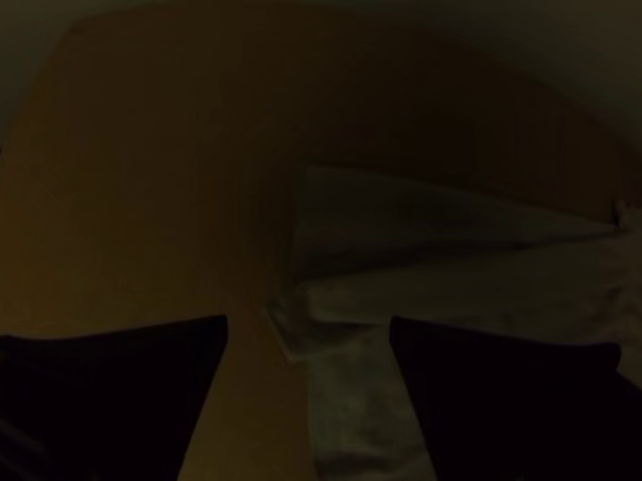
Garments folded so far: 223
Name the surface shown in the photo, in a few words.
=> A brownish-orange tabletop, dimly lit
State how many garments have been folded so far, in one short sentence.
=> So far, 223 garments have been folded.
what depth is the spot at (452, 268) at
In cm, please.
=> 19.3 cm
Tell me which of pixel (497, 113) and pixel (184, 309) sits nearer to the lens.
=> Pixel (184, 309)
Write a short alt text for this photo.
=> Dark wrist-camera view of grayish cloth
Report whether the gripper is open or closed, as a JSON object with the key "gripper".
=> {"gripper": "open"}
